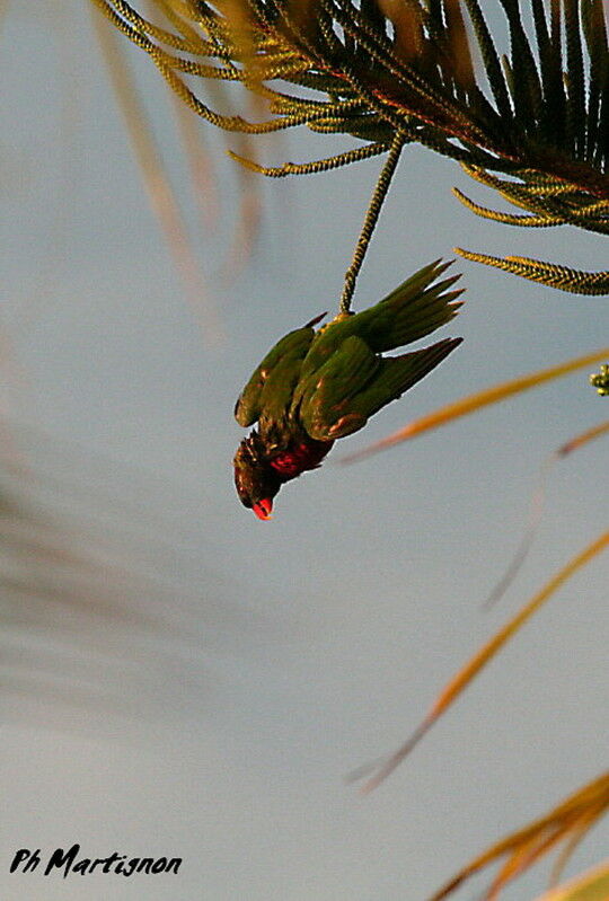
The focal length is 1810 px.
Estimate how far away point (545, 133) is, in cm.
130.1
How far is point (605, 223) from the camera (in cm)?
132.6
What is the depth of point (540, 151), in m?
1.298
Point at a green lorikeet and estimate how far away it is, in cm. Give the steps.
Location: (335, 382)
Endpoints: (236, 473), (457, 276)
Apparent size = √((457 − 236)² + (473 − 276)²) = 296 px
Actual size ≈ 21.0 cm
Distance from the camera = focal length × actual size ÷ apparent size = 1810 × 21.0 ÷ 296 = 128.4 cm
